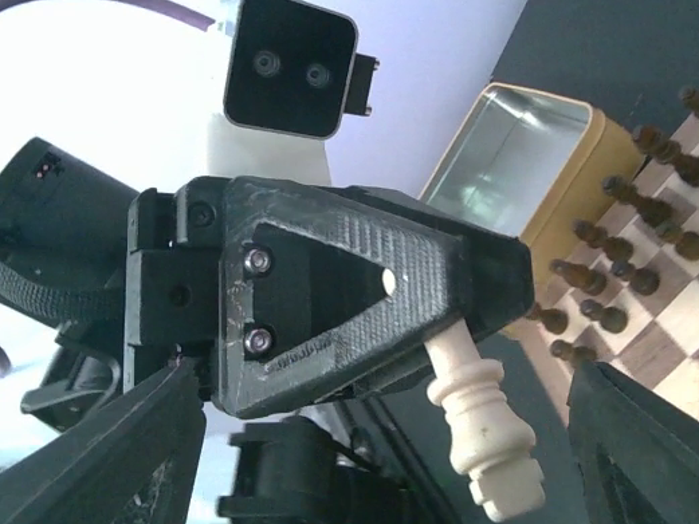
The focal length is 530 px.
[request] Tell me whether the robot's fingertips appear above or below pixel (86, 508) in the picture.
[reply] above
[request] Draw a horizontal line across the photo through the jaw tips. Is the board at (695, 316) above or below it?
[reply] above
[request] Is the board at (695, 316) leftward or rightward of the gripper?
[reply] right
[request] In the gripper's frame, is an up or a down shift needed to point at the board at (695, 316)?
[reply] down
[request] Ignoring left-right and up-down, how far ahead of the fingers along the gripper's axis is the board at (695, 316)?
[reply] 15 centimeters
